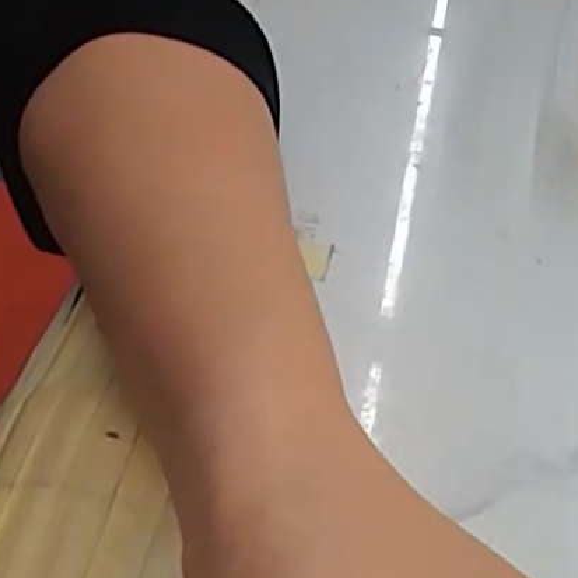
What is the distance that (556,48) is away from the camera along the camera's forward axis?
0.329 metres

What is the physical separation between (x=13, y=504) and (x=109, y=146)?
103 mm

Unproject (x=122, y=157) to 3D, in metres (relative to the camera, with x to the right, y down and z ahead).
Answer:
(-0.048, -0.038, 0.248)

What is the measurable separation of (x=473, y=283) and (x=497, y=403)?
4.8cm

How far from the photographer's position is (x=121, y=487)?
0.236 metres

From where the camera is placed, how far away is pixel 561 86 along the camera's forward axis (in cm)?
30.5

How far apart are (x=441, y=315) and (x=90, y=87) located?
0.138 m

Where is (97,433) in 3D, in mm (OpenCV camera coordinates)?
(-54, 41, 247)

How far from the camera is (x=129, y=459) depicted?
24.1 centimetres

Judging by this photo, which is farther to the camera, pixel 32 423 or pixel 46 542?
pixel 32 423

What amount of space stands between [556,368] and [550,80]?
0.114 m

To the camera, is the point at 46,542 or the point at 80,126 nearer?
the point at 46,542

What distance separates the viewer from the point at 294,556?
0.496 ft

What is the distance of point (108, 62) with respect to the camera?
0.262m

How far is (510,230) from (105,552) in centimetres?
17.6

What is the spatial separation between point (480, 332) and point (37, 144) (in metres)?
0.157

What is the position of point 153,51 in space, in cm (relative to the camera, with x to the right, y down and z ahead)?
(-4.1, -7.3, 26.2)

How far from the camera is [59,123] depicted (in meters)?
0.260

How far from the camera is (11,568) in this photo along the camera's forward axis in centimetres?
22.4

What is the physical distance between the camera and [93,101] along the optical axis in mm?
258
